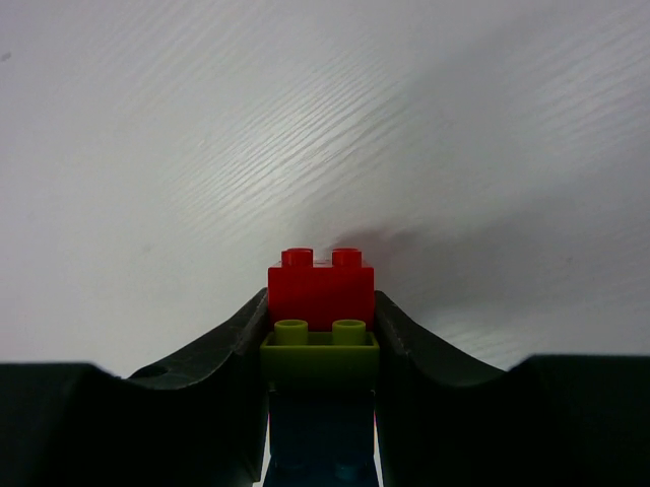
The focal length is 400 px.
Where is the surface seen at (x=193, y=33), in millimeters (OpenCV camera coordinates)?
(-52, -85, 161)

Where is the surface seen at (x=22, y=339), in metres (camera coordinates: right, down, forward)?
(-0.196, 0.064, 0.259)

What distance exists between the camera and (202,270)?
0.190 m

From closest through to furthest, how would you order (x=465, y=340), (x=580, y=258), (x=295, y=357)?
(x=295, y=357) < (x=580, y=258) < (x=465, y=340)

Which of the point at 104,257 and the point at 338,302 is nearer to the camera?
the point at 338,302

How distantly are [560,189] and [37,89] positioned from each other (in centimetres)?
24.0

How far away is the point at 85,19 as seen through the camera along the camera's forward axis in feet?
0.587

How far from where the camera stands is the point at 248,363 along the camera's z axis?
9.7cm

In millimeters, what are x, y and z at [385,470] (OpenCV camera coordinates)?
(18, 63, 109)

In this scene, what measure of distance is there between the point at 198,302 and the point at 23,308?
0.458 feet

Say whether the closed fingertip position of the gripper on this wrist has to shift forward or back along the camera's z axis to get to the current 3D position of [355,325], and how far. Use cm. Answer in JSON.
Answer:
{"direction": "back", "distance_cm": 4.1}

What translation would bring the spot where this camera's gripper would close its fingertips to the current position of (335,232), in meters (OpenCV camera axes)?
(0.006, -0.024, 0.011)

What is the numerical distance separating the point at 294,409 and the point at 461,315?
3.03 inches

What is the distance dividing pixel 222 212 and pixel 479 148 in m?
0.108

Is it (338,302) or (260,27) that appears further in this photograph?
(260,27)

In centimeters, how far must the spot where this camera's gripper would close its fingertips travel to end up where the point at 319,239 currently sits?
2.6

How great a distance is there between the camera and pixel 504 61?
0.125 m

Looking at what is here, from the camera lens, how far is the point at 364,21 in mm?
137

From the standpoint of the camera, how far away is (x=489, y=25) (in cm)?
12.4

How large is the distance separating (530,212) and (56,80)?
0.220 m

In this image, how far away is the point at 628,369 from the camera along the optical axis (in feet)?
0.108

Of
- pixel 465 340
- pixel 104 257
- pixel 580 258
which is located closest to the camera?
pixel 580 258

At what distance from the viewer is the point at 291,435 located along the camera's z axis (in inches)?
4.13

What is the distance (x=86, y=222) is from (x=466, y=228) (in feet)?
0.620

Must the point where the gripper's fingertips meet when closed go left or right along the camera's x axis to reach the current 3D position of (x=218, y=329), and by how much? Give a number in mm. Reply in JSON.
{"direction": "left", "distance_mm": 27}

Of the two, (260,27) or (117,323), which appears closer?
(260,27)

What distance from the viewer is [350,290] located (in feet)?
0.388
